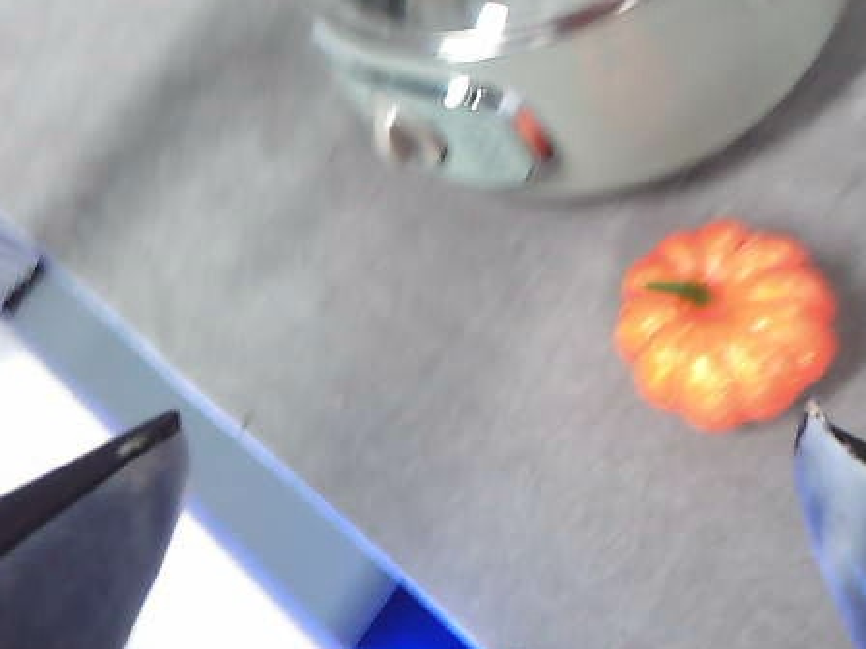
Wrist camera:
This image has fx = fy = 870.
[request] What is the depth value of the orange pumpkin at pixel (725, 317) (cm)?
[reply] 32.8
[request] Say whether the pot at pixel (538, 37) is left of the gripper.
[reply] no
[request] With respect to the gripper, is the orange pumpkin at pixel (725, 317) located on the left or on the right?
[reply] right
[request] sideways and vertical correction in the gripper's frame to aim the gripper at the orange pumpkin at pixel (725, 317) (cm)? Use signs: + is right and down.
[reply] 8.8, 6.4
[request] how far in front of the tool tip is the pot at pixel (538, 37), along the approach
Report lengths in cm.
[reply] 20.0
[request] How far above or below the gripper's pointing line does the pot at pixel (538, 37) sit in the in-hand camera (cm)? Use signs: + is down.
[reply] -3.7
